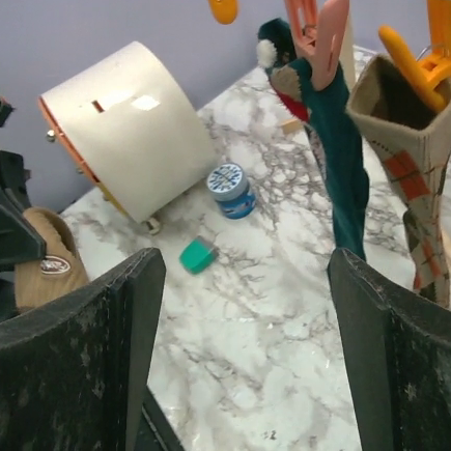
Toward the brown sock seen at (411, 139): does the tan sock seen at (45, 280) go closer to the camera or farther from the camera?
Closer
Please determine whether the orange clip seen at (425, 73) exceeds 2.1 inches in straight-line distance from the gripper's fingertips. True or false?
True
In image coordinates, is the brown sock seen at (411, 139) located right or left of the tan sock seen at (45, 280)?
Right
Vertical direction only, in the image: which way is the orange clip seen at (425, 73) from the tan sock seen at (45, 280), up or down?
Up
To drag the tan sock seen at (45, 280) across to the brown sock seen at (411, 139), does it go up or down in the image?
Up
